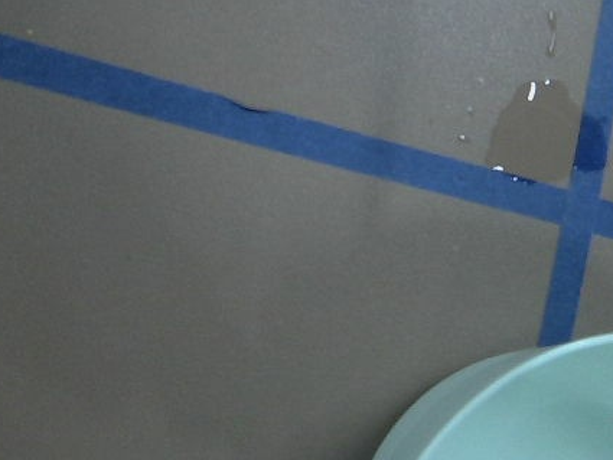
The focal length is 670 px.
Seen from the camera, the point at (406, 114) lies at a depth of 0.174 meters.
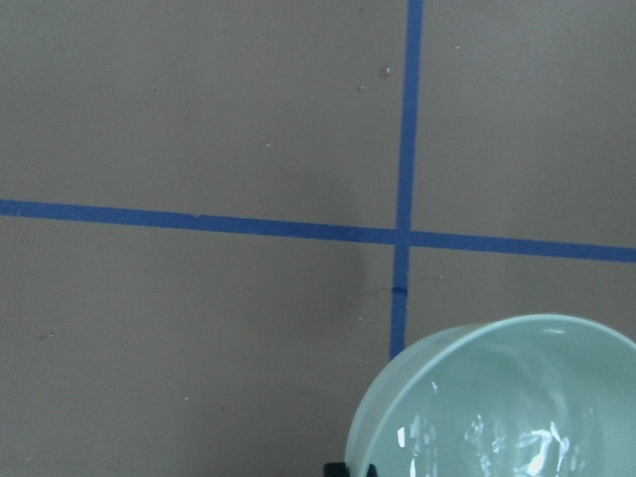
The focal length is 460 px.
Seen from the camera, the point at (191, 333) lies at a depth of 0.292 meters.
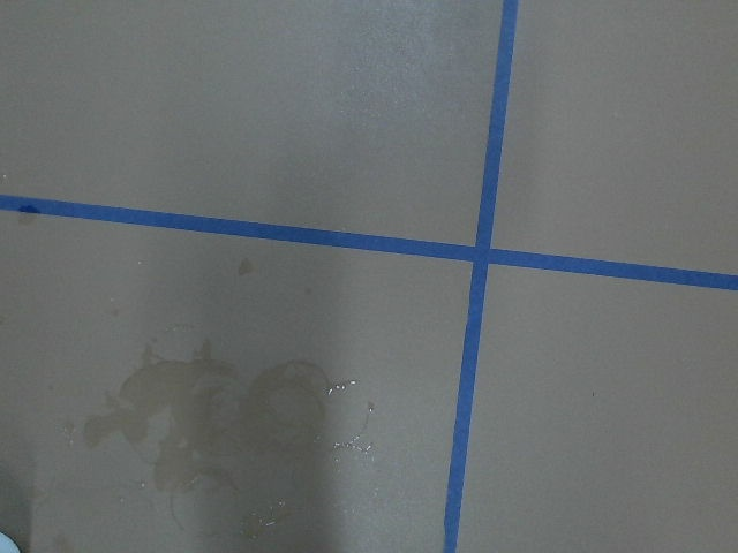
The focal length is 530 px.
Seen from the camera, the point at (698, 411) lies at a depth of 0.348 meters.
